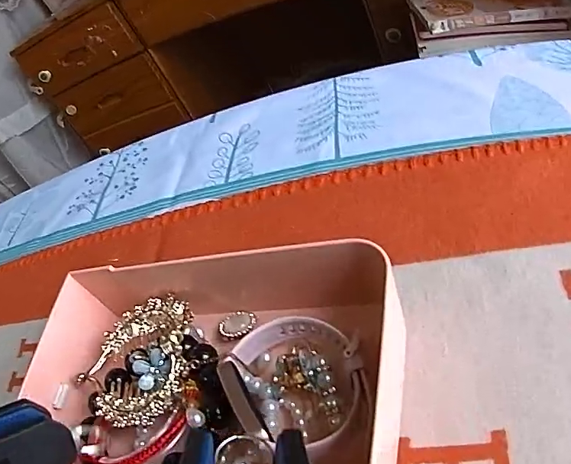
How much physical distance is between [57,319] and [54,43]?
39.80 inches

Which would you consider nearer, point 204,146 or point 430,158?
point 430,158

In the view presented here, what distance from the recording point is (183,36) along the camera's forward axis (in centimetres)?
108.2

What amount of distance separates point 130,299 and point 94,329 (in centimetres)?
2.9

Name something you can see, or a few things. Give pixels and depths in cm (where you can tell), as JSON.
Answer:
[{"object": "pink open box", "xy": [394, 331]}, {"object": "white watch band", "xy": [340, 346]}, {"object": "red cord bracelet", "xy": [142, 457]}, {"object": "blue flower", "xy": [150, 369], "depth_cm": 20.5}]

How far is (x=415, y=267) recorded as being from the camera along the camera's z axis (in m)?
0.221

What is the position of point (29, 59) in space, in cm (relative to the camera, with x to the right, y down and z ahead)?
(-62.7, -47.3, 100.7)

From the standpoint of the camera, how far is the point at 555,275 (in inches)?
7.45

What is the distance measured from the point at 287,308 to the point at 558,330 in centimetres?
12.9

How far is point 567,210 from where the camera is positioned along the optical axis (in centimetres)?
21.0

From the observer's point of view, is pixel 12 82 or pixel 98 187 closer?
pixel 98 187

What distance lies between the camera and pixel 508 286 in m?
0.195

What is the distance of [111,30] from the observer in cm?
96.1

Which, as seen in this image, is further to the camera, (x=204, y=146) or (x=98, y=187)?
(x=98, y=187)

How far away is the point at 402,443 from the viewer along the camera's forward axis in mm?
166

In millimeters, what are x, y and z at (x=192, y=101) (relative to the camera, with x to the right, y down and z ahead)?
(-228, -341, 1149)

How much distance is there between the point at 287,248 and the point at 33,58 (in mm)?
1127

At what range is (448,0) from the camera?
2.080 feet
